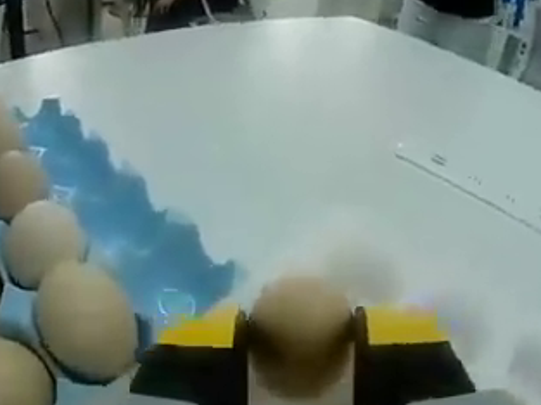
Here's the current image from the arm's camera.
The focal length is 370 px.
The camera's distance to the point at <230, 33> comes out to 583 mm.
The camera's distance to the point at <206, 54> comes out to 478 mm.
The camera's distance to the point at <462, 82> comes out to 562 mm.
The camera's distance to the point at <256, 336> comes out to 113 mm.
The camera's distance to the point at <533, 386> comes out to 118 mm.
